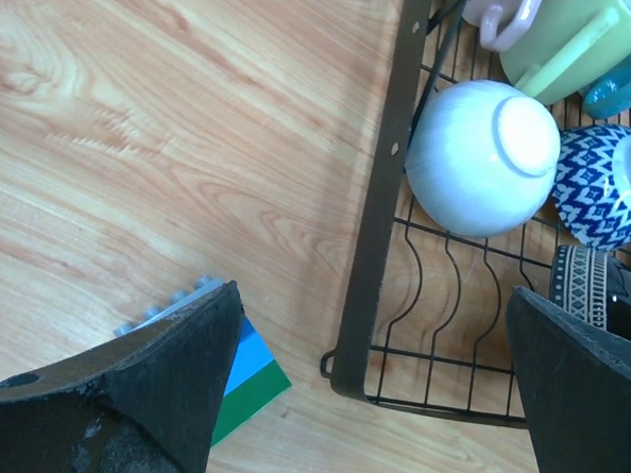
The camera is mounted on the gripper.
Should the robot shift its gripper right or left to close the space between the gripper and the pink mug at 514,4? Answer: Right.
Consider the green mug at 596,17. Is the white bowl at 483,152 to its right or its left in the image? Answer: Left.
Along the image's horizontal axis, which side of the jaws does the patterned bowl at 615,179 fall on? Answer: Right.
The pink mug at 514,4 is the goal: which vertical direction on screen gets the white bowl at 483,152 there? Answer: Up.
